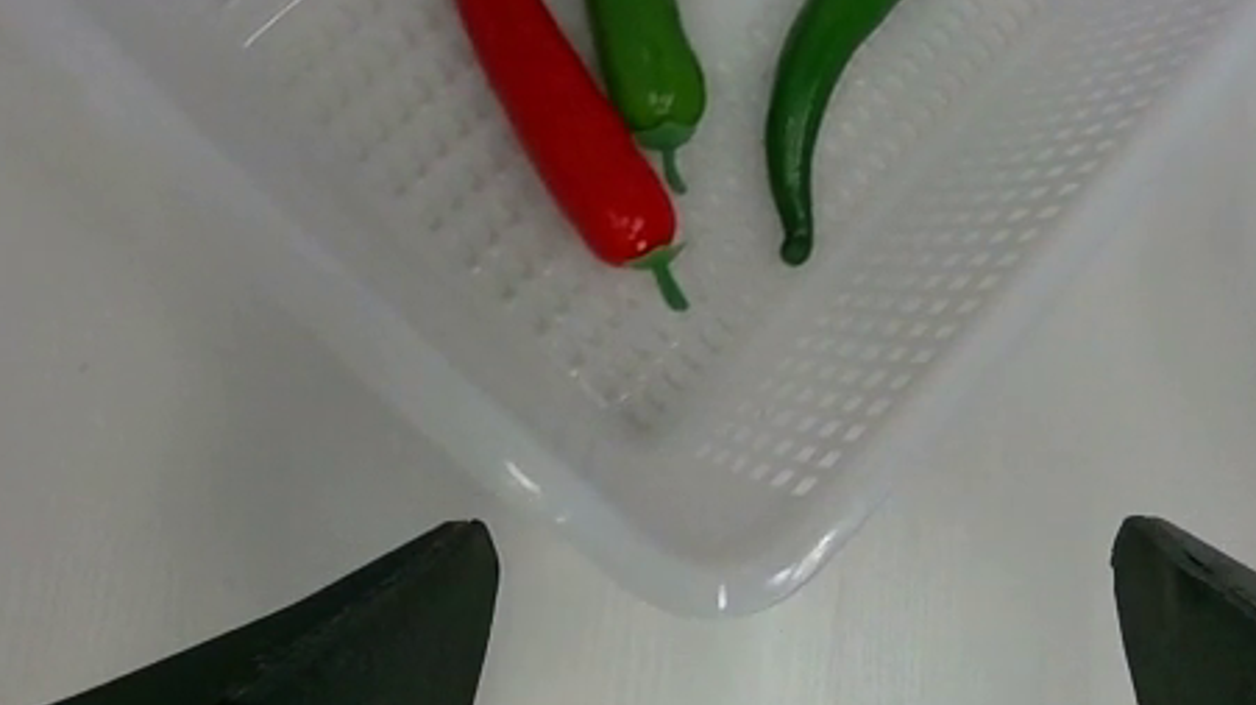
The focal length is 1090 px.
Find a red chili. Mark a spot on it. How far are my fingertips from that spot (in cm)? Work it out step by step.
Where the fingertips would meet: pixel (800, 549), depth ≈ 14.9 cm
Red chili: pixel (586, 154), depth ≈ 33.9 cm
Ahead = object depth − fingertip depth = 33.9 − 14.9 = 19.0 cm
Right of the fingertips ≈ -6.6 cm
Down from the fingertips ≈ -9.8 cm
Distance = √(ahead² + right² + down²) = √(19.0² + (-6.6)² + (-9.8)²) = 22.4 cm
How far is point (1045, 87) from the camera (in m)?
0.400
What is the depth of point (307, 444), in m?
0.339
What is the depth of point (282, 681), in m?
0.091
